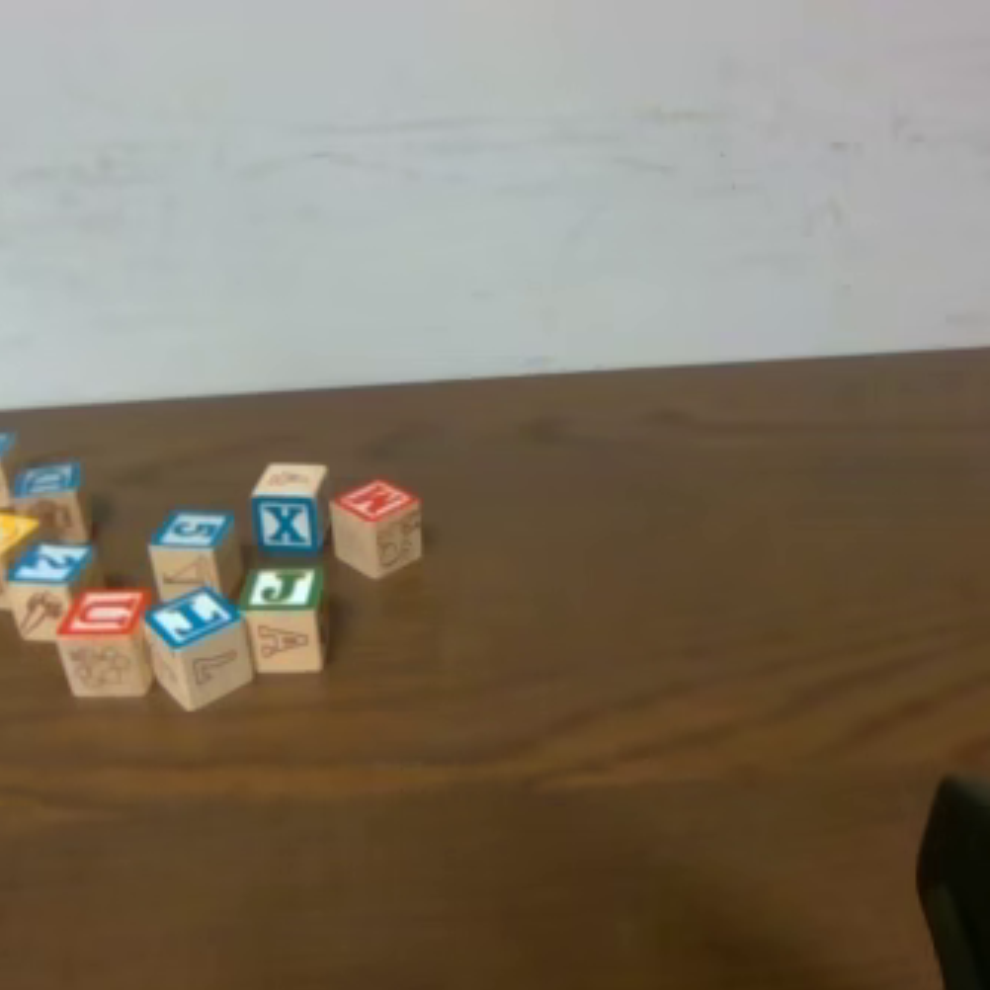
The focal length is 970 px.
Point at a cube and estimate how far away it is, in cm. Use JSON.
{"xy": [99, 635], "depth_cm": 35.9}
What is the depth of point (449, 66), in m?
0.525
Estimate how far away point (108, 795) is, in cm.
33.1
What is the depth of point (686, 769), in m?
0.324
